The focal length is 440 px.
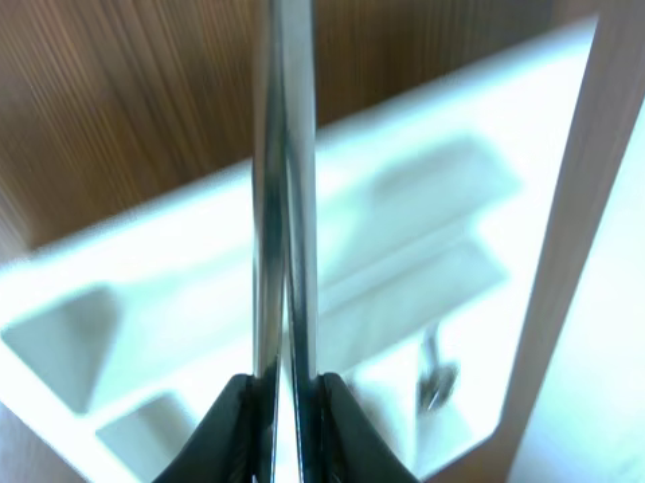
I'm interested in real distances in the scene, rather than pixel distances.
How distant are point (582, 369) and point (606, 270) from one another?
0.17 m

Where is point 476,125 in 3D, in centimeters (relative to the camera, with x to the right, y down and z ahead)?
(10.3, -7.8, 30.1)

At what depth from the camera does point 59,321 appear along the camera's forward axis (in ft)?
0.64

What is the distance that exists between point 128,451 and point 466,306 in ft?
0.80

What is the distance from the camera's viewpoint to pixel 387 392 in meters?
0.37

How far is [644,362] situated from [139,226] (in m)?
0.59

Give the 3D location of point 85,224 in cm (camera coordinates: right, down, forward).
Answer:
(-11.4, -0.8, 20.1)

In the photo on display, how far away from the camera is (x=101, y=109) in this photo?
0.18 meters

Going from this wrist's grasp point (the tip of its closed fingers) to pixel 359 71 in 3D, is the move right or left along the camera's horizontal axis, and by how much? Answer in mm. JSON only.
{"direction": "right", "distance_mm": 28}

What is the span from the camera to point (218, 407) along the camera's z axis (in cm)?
7.4

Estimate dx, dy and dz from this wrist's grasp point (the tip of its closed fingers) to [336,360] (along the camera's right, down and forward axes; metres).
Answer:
(0.017, 0.048, 0.206)

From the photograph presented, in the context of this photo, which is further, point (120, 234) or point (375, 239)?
point (375, 239)

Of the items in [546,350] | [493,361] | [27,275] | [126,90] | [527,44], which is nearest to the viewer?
[27,275]

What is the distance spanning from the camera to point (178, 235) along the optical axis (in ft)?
0.75

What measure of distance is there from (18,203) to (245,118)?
0.11 m

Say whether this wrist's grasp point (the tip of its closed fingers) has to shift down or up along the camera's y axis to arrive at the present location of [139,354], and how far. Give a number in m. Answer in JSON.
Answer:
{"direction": "down", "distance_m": 0.025}

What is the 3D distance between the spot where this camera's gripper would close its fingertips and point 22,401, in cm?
14.5

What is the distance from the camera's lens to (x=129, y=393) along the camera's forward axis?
0.677 ft

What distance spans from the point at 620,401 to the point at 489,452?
22.5 centimetres

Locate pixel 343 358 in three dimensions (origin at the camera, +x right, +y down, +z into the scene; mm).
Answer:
(14, 81, 301)

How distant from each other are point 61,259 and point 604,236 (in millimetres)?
528

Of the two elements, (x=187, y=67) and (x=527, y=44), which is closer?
(x=187, y=67)

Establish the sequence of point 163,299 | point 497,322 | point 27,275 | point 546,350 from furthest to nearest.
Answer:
1. point 546,350
2. point 497,322
3. point 163,299
4. point 27,275

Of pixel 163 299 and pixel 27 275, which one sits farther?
pixel 163 299

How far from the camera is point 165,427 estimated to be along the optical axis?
28.8 cm

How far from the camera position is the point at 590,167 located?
416 mm

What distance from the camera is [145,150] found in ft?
0.65
